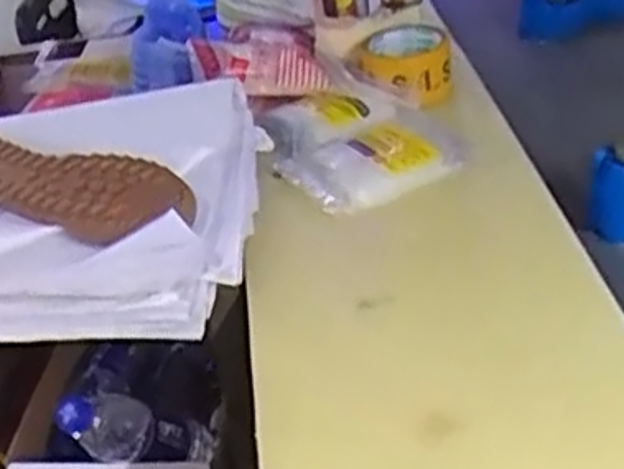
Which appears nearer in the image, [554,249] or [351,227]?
[554,249]

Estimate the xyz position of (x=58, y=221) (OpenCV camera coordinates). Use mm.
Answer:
(-210, -11, 779)

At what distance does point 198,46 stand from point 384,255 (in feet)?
1.262

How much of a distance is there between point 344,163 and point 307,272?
14.9 centimetres

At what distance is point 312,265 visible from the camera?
2.598 ft

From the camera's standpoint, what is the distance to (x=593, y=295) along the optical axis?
2.220 feet

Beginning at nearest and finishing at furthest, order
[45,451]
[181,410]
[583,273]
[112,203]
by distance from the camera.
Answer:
[583,273], [112,203], [45,451], [181,410]

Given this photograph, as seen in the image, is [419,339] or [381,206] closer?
[419,339]

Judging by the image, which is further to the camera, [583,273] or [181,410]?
[181,410]

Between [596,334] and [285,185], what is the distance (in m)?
0.342

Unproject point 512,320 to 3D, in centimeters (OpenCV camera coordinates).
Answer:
(14.2, 6.0, 68.1)

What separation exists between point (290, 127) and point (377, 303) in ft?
0.856

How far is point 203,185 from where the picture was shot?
81.6cm

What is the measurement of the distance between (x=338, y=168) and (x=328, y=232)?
0.092 metres

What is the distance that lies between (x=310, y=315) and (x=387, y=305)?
6.1 cm

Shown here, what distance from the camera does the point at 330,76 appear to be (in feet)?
3.428

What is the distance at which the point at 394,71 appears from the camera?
972 mm

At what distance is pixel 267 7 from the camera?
48.78 inches

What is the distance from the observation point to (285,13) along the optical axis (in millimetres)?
1215

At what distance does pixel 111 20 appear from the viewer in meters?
1.650

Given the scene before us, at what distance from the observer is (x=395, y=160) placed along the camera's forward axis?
34.72 inches

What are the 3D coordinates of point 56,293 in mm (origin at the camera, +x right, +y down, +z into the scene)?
(-202, 47, 744)

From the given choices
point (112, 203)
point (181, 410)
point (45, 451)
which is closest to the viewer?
point (112, 203)
